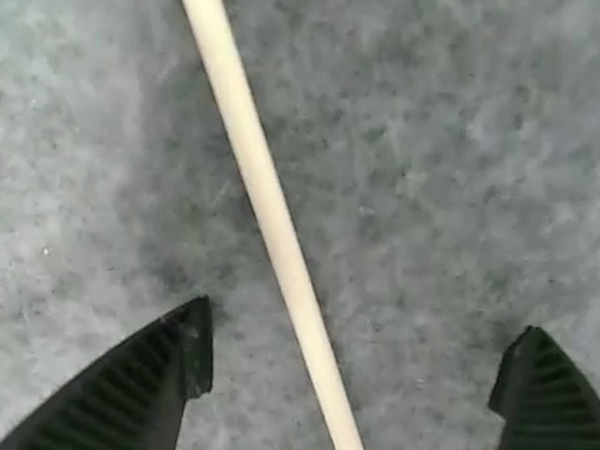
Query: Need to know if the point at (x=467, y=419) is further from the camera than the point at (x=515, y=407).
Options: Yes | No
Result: Yes
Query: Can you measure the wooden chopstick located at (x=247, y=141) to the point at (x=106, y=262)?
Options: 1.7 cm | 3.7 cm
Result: 3.7 cm
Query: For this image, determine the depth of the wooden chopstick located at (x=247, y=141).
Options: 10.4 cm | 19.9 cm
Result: 10.4 cm
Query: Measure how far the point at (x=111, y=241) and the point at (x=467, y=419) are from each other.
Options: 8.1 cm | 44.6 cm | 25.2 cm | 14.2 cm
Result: 8.1 cm
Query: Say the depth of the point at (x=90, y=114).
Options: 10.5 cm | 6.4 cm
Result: 10.5 cm
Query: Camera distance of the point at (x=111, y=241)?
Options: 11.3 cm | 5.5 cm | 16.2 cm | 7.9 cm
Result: 11.3 cm
